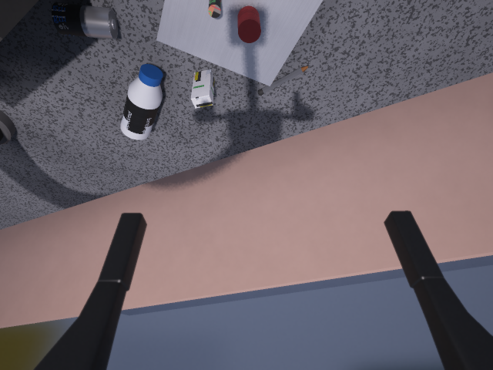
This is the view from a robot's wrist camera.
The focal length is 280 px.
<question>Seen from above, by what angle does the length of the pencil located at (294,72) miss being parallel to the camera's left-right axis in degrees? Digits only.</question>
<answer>32</answer>
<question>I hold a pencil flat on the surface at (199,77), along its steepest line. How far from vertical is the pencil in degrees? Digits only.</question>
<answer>0</answer>
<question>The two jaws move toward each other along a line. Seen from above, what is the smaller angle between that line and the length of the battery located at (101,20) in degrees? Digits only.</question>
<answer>6</answer>
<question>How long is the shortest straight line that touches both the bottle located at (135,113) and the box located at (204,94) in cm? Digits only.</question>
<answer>4.1</answer>
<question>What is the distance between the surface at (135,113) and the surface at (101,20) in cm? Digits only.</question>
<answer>12.3</answer>
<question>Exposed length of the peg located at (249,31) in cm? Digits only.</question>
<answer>3.3</answer>
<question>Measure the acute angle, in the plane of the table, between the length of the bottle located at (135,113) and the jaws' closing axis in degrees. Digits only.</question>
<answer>62</answer>
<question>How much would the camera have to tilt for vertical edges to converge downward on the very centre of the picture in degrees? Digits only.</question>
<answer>55</answer>
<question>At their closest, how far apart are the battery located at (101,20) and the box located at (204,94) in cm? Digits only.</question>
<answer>10.5</answer>
